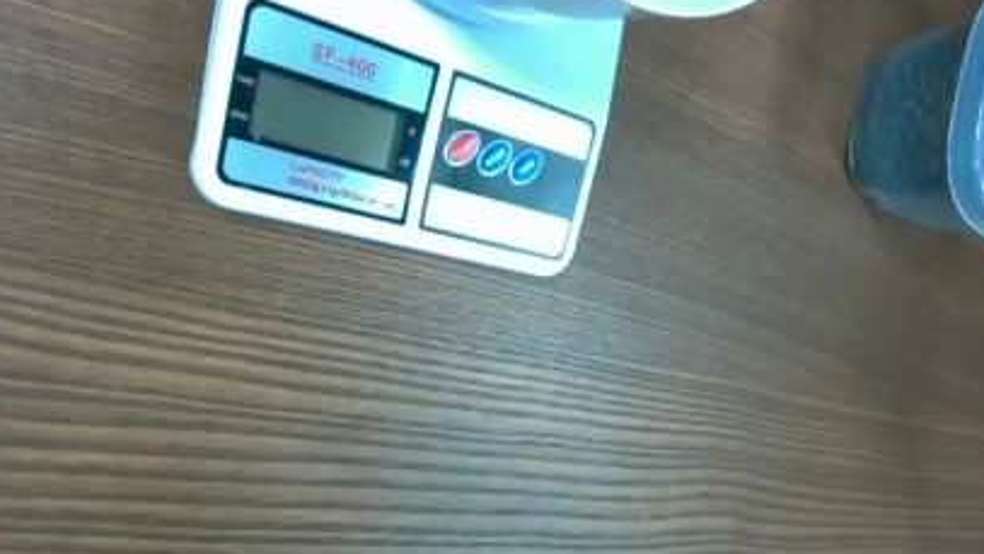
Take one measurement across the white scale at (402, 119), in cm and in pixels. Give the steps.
Real span ≈ 7.9 cm
Edge pixels: (371, 238), (424, 1)
Span in pixels = sqrt((424 - 371)^2 + (238 - 1)^2) = 243 px
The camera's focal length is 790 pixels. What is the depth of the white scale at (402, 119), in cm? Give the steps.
Depth = focal length * real span / span in pixels = 790 * 7.9 / 243 = 25.7 cm
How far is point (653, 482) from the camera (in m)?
0.39
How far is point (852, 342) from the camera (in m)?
0.45
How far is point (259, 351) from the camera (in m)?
0.27
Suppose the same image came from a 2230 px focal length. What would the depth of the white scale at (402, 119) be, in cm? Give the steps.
Depth = focal length * real span / span in pixels = 2230 * 7.9 / 243 = 72.5 cm
